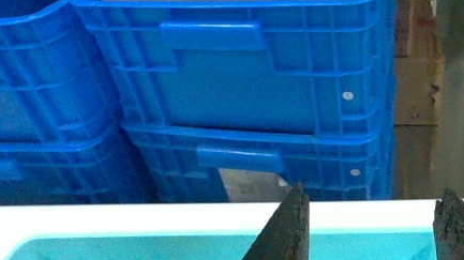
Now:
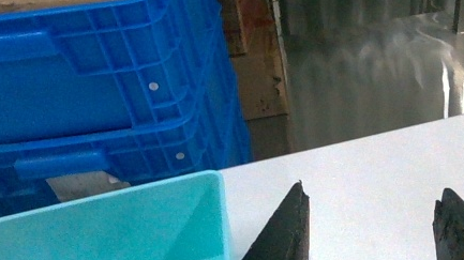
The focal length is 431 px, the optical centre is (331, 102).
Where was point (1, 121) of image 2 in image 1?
[193, 105]
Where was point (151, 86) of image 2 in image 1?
[345, 95]
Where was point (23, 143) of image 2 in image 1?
[207, 130]
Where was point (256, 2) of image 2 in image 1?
[421, 0]
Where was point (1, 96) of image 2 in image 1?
[198, 82]
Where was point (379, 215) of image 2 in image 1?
out of view
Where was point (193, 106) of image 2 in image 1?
[379, 121]
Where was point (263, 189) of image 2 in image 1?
hidden
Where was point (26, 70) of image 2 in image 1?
[227, 60]
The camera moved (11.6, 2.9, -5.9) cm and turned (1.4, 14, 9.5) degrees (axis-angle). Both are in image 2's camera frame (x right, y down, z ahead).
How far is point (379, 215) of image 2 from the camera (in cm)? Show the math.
Same point in image 1: out of view, so can't triangulate
Estimated depth ≈ 45.7 cm
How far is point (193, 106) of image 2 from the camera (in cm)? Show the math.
Same point in image 1: (379, 121)
Lens distortion: small
With the camera's turn undone = (379, 121) rotated by (-1.4, -14, -9.5) degrees = (277, 132)
Shift in x = 277 − 193 = 84 px
Pixels from centre = 277 − 331 = -54 px
Depth = (focal length × move right − pixels from centre × move ahead) ÷ shift = (431 × 11.6 − (-54) × (-5.9)) ÷ 84 = (4999.6 − 318.6) ÷ 84 = 4681 ÷ 84 = 55.7 cm
